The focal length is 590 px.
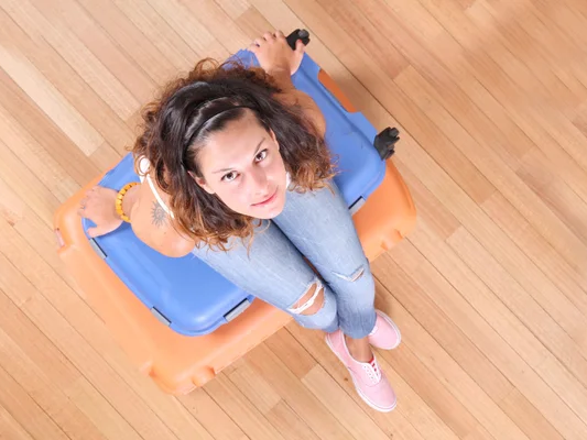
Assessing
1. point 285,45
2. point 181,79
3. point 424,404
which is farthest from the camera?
point 424,404

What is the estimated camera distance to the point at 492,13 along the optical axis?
164 cm

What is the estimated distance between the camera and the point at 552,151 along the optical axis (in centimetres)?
160

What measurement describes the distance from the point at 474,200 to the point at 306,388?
0.67 m

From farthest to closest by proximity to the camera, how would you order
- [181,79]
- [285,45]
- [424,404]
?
[424,404], [285,45], [181,79]

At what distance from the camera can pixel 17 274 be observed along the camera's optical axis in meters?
1.60

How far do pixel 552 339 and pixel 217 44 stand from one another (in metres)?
1.21

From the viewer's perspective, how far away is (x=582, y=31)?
5.34 feet

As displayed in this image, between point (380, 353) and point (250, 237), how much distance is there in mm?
651

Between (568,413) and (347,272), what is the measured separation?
2.68 ft

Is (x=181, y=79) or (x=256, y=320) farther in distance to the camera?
(x=256, y=320)

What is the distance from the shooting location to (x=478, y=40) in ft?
5.35

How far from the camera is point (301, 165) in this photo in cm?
100

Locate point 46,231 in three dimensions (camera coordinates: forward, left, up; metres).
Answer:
(1.61, 0.67, -0.03)

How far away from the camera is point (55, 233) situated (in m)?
1.45

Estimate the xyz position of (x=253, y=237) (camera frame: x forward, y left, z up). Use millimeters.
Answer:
(1107, 74, -32)

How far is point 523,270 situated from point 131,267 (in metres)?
1.01

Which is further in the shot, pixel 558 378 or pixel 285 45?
pixel 558 378

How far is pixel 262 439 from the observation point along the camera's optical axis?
61.2 inches

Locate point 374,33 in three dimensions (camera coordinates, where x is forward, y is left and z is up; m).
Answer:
(1.64, -0.23, 0.52)

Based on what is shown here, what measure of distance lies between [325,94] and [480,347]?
0.79 metres

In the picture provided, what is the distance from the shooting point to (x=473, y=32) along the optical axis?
163cm

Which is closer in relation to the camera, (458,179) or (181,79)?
(181,79)
